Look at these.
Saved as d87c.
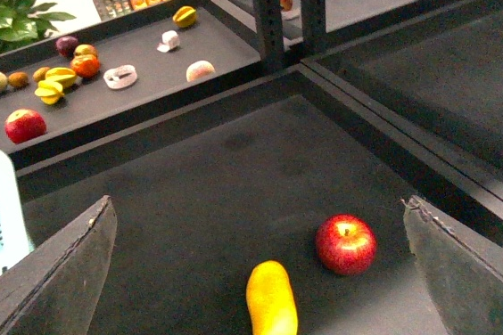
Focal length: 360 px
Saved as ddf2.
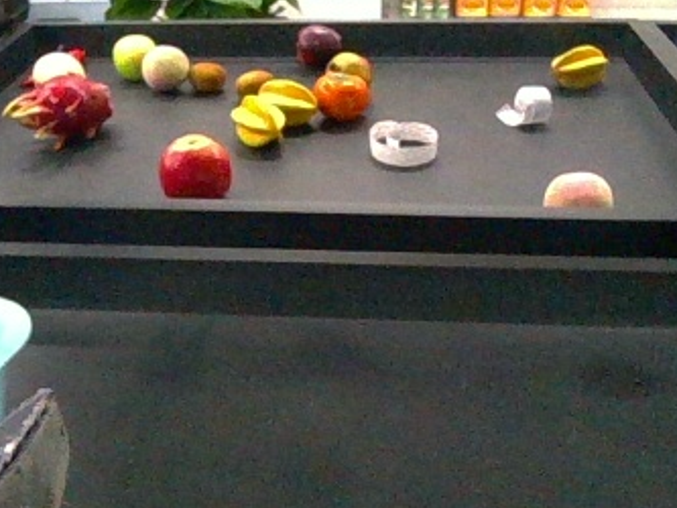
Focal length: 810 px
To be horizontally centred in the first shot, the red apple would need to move left.
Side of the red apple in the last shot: left.
